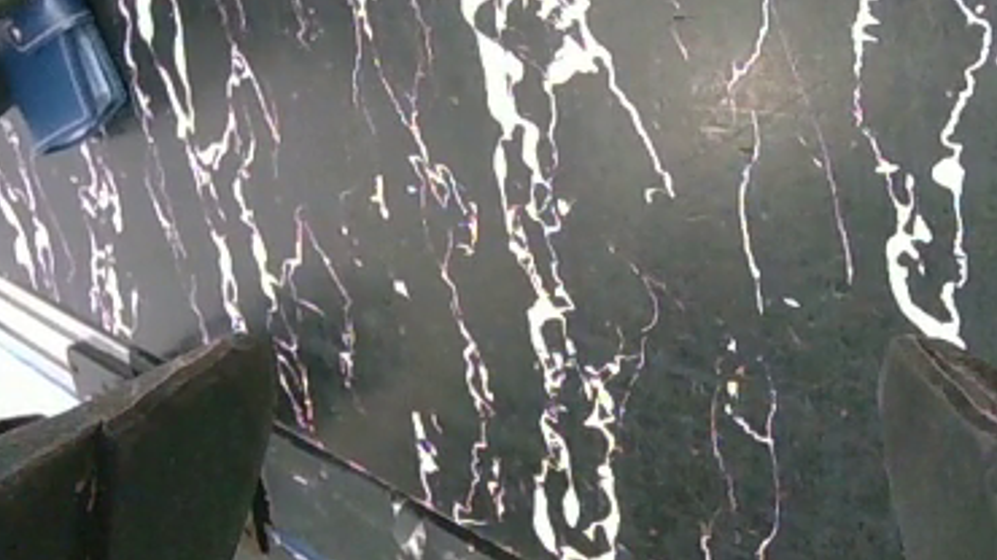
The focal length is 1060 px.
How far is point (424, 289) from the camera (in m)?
0.376
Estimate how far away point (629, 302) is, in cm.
31.0
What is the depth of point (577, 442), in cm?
34.6
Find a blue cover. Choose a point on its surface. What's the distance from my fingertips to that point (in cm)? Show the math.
Where the fingertips would meet: pixel (574, 350), depth ≈ 14.9 cm
Blue cover: pixel (52, 52), depth ≈ 47.9 cm
Forward = object depth − fingertip depth = 47.9 − 14.9 = 33.0 cm
Right of the fingertips ≈ -25.6 cm
Down from the fingertips ≈ -9.8 cm
Straight-line distance = √(forward² + right² + down²) = √(33.0² + (-25.6)² + (-9.8)²) = 42.9 cm
